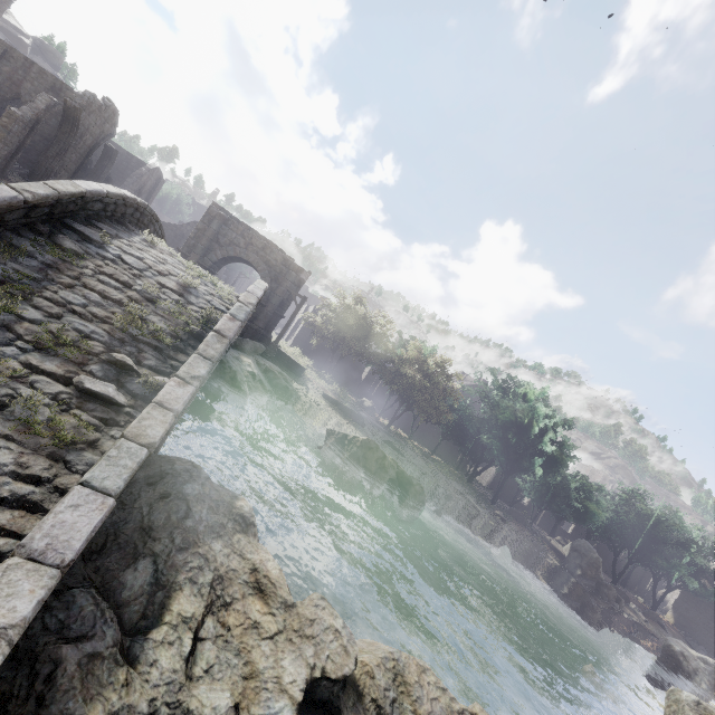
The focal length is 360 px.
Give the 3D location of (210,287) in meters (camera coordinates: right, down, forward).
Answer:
(-3.67, -1.74, 8.93)

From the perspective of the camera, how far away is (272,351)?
22594 mm

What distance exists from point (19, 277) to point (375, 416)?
31916mm

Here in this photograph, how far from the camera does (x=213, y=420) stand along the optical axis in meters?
13.6

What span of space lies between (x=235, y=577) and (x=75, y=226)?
7.00 meters

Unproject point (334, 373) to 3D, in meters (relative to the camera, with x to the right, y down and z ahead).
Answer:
(-2.80, 1.98, 43.69)

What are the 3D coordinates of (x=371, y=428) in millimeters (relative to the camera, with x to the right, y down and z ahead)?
(1081, 5491, 27672)

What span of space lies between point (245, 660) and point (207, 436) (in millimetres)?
9335

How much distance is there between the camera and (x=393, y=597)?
9.91 meters

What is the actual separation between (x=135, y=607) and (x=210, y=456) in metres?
7.48

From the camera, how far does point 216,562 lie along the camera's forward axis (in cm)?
410

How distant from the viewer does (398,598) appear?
9.96 meters

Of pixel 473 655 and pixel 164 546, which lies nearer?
pixel 164 546

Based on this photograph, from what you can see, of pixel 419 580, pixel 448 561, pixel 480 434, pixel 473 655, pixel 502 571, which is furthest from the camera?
pixel 480 434

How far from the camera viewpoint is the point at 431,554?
52.5ft

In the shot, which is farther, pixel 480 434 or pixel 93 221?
pixel 480 434

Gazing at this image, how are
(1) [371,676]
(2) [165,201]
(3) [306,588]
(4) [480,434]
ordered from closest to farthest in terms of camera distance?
(1) [371,676], (3) [306,588], (4) [480,434], (2) [165,201]

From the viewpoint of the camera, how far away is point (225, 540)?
440 cm

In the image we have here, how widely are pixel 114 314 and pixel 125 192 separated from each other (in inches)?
178

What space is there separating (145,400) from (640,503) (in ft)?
174

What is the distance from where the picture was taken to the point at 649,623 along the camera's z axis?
3853 cm

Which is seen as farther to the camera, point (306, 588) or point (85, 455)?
point (306, 588)

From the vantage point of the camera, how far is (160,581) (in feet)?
11.9
